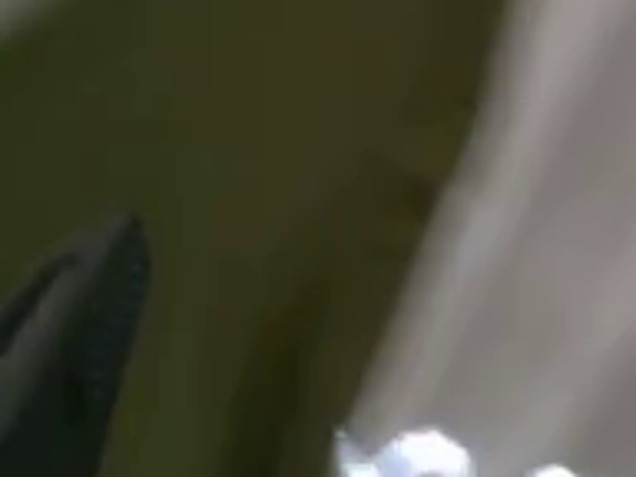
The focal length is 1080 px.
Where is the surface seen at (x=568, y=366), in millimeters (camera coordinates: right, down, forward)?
(282, 143, 1180)

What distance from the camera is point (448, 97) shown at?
417mm

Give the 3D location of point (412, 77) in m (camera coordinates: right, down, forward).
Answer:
(0.037, -0.061, 0.407)

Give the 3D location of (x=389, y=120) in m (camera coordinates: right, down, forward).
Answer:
(0.029, -0.045, 0.414)

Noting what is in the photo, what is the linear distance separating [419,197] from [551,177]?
618 mm

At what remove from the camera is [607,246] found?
3.457 ft

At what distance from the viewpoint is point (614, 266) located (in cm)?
106.6

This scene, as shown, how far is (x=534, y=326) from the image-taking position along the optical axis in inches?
45.67

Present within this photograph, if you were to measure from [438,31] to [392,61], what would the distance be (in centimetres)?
2.1

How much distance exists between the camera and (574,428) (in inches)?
48.75

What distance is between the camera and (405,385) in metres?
1.286

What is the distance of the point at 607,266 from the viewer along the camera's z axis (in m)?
1.069

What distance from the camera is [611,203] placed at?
3.349ft

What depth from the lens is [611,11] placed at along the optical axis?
0.896 m
